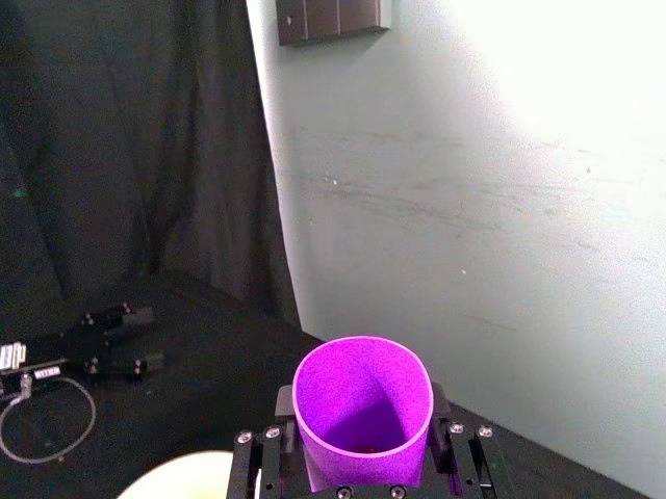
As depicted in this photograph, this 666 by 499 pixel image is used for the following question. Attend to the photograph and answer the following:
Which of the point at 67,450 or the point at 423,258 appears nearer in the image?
the point at 67,450

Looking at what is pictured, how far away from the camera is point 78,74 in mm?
762

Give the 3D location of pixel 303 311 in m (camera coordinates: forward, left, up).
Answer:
(1.149, 0.081, -0.171)

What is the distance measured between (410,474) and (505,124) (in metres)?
0.626

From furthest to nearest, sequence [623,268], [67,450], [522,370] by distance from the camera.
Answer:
1. [522,370]
2. [623,268]
3. [67,450]

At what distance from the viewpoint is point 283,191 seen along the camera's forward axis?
1051 mm

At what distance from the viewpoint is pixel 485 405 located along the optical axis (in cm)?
82.8

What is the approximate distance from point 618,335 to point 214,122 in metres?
0.877

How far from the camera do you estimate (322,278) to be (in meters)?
1.052

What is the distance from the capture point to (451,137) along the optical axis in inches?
27.93

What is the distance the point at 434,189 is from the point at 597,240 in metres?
0.276

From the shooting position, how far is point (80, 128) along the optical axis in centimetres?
78.3

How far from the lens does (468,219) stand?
730 millimetres

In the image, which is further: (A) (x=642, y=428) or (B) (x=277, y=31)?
(B) (x=277, y=31)

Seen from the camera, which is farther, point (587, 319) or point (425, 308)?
point (425, 308)

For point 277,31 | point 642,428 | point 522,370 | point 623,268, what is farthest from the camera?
point 277,31

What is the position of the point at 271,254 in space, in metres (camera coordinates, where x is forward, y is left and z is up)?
(0.978, 0.145, -0.010)

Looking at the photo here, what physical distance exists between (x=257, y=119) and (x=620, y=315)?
78.1 cm

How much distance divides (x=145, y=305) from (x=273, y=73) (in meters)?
0.590

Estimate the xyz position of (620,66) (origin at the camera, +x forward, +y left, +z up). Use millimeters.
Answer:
(527, -374, 239)

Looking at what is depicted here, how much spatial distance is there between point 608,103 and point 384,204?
16.21 inches

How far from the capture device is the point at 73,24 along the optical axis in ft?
2.429

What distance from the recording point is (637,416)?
637 mm
